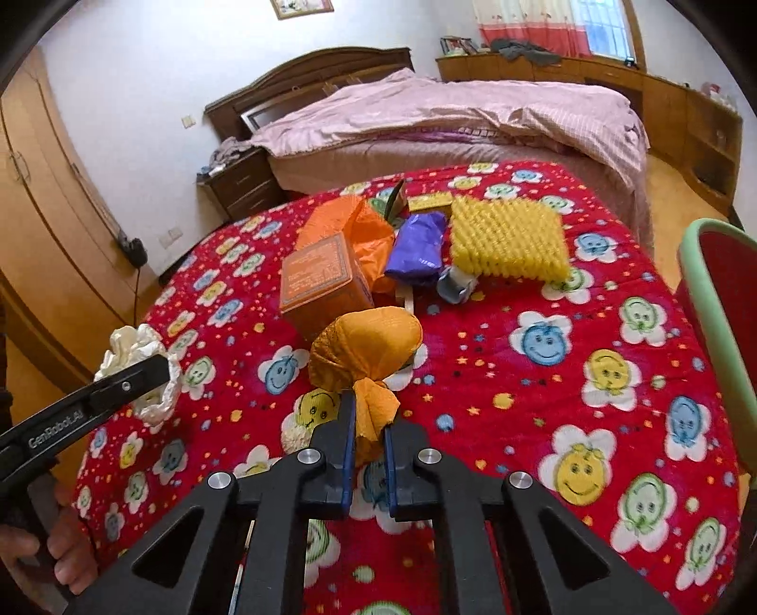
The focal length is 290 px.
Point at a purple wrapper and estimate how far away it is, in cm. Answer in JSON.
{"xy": [417, 246], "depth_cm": 17.9}
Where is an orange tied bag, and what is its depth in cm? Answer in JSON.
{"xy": [367, 350], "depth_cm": 12.9}
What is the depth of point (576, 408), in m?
0.11
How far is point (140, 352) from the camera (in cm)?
14.1
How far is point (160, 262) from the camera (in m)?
1.61
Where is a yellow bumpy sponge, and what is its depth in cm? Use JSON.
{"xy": [509, 241], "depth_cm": 15.7}
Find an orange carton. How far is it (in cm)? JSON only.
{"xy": [322, 284], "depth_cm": 14.9}
